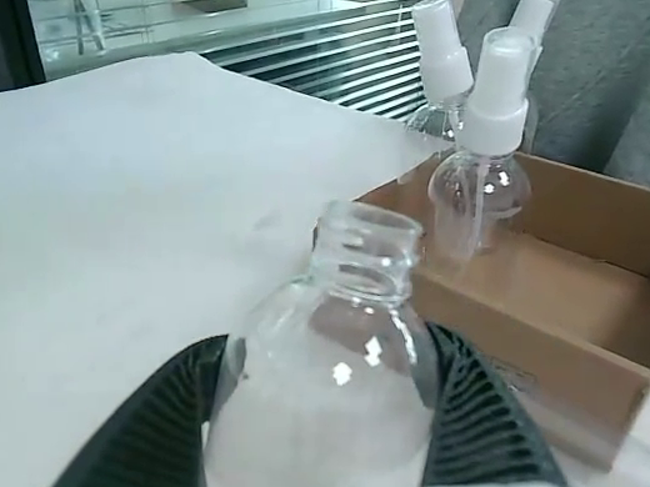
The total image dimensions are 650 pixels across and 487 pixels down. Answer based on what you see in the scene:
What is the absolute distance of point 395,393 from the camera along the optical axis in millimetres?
112

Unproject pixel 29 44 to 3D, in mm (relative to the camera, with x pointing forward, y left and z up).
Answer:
(643, 329, 222)

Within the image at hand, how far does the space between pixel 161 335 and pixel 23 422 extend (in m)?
0.069

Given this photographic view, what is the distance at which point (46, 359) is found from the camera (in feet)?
0.865

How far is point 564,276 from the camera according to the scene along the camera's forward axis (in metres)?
0.322

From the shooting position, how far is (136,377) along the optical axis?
0.833ft

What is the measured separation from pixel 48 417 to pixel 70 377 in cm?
2.2

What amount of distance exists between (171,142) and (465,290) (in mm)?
332

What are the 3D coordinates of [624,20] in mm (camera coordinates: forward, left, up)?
(410, -218, 163)

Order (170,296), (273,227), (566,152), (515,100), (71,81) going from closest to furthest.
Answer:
(515,100) < (170,296) < (273,227) < (566,152) < (71,81)

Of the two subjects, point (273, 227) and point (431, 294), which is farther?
point (273, 227)

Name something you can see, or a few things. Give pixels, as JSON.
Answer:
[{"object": "bottle", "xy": [328, 416]}]

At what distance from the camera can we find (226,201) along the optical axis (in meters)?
0.395

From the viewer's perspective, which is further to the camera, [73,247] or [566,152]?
[566,152]

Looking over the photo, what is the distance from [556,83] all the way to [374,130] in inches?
6.22

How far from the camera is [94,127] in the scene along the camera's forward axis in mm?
508

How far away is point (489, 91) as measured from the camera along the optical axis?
0.660 feet

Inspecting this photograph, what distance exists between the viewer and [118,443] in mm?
89
